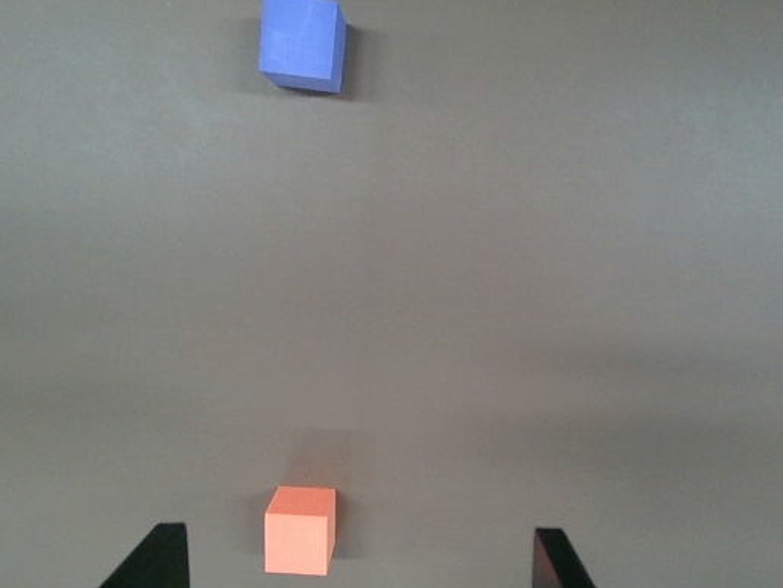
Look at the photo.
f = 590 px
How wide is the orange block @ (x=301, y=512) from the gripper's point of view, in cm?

6.7 centimetres

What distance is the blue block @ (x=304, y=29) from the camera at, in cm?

46.8 centimetres

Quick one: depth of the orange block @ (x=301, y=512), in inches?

22.5 inches

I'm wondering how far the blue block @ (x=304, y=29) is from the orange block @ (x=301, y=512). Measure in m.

0.432 metres

